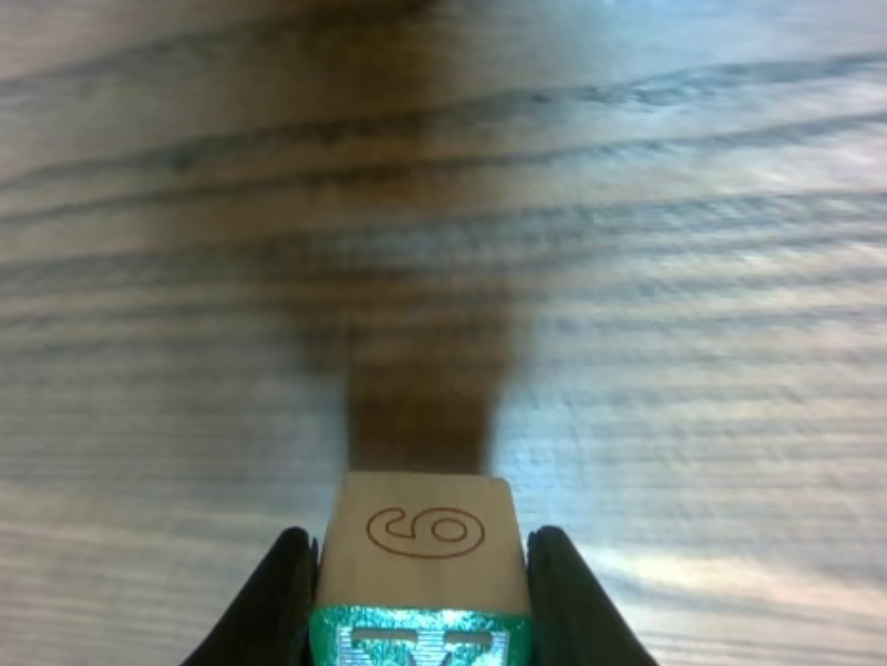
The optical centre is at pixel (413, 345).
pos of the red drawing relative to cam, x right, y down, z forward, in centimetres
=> (0.7, 2.8, 9.2)
